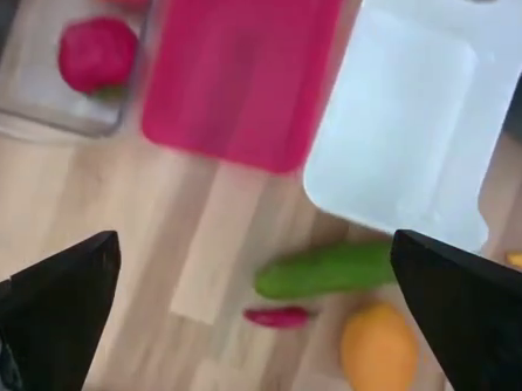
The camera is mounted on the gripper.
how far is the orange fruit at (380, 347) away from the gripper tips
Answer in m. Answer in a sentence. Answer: The orange fruit at (380, 347) lies roughly 0.246m from the fingertips.
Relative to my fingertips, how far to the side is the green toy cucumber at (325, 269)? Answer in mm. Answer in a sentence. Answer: Taken left-right from the claw, the green toy cucumber at (325, 269) is located 74mm to the right.
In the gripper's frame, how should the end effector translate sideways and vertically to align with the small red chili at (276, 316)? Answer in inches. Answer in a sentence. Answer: The alignment correction needed for the small red chili at (276, 316) in the gripper frame is 1.5in to the right and 6.6in down.
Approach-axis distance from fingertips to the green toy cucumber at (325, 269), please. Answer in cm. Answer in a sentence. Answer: Moving straight along its axis, the tool tip reaches the level of the green toy cucumber at (325, 269) after 16.8cm.
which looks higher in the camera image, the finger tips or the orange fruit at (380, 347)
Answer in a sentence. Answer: In the camera image, the finger tips appear higher than the orange fruit at (380, 347).
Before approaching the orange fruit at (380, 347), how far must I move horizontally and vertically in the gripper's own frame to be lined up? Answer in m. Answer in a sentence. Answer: The in-plane displacement from the gripper axis to the orange fruit at (380, 347) amounts to 0.115m to the right and 0.167m down.
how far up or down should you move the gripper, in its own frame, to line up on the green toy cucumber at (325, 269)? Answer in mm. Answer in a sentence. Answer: For the arm to point straight at the green toy cucumber at (325, 269), its up/down shift in the gripper's own frame is 114mm down.
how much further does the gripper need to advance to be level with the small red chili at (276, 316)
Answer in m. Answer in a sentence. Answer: The along-axis distance from the fingertips to the small red chili at (276, 316) works out to 0.179m.
